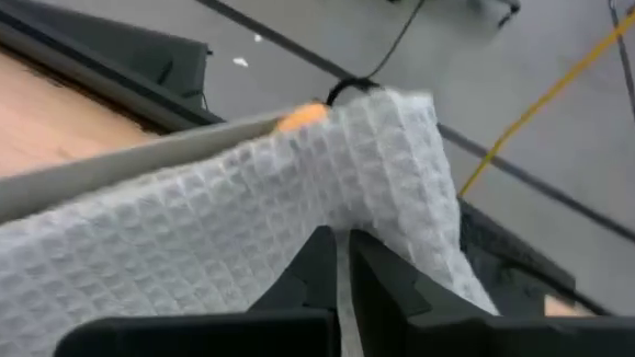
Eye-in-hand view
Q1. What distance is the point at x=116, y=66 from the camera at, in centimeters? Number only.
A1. 22

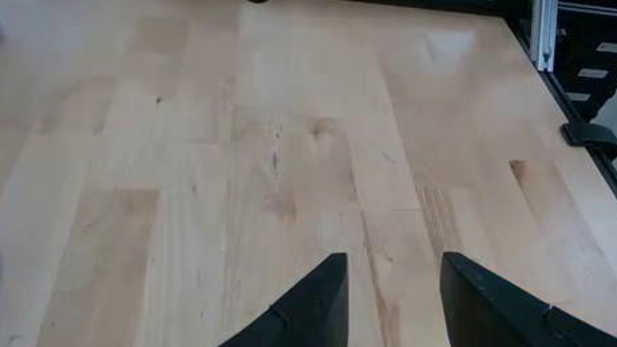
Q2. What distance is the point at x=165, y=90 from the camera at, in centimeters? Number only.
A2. 38

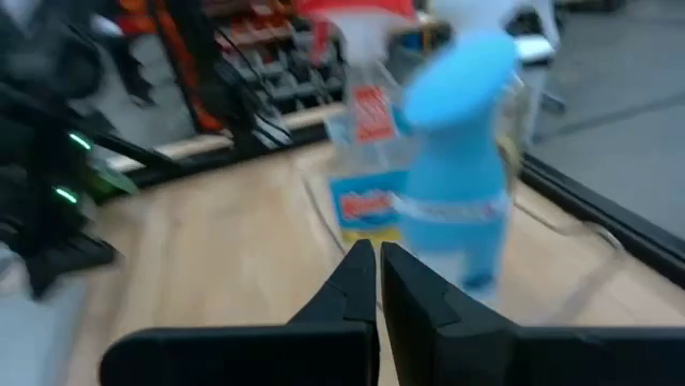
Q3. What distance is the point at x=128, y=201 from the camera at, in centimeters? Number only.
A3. 60

